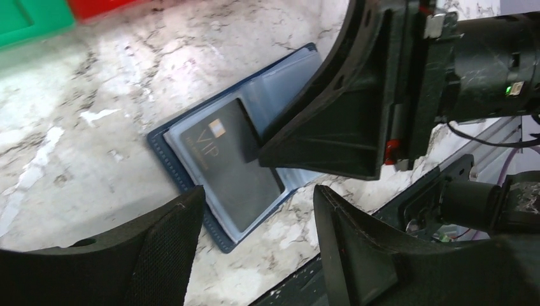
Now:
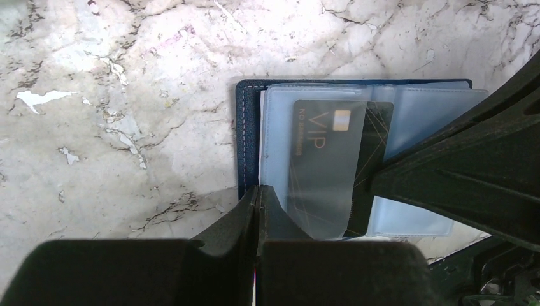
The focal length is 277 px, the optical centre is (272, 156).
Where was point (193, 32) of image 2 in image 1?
[194, 63]
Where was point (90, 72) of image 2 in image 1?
[129, 95]
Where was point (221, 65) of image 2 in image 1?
[214, 83]
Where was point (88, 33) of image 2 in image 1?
[126, 68]
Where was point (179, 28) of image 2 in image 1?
[185, 60]
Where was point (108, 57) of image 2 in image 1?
[140, 83]
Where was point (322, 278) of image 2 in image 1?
on the gripper
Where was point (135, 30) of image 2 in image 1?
[156, 64]
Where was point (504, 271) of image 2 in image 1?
[418, 214]
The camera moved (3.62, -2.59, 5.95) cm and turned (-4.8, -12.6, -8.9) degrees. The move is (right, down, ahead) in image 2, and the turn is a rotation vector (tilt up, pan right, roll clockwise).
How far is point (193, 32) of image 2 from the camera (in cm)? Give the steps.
Same point in image 1: (194, 63)
Lens distortion: small
Without the rotation = (194, 63) rotated by (4.8, 12.6, 8.9) degrees = (272, 33)
Disparity in x = 272 - 193 = 79 px
Pixels from centre = 272 - 272 = 0 px
Depth = (focal length · move right - pixels from centre · move ahead) / disparity = (277 · 3.62 - 0 · 5.95) / 79 = (1002.74 - 0) / 79 = 1002.74 / 79 = 12.7 cm
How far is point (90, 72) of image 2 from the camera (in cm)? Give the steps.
Same point in image 1: (129, 95)
Lens distortion: small
Without the rotation = (129, 95) rotated by (4.8, 12.6, 8.9) degrees = (209, 60)
Disparity in x = 209 - 90 = 119 px
Pixels from centre = 209 - 272 = -63 px
Depth = (focal length · move right - pixels from centre · move ahead) / disparity = (277 · 3.62 - (-63) · 5.95) / 119 = (1002.74 - (-374.85)) / 119 = 1377.59 / 119 = 11.6 cm
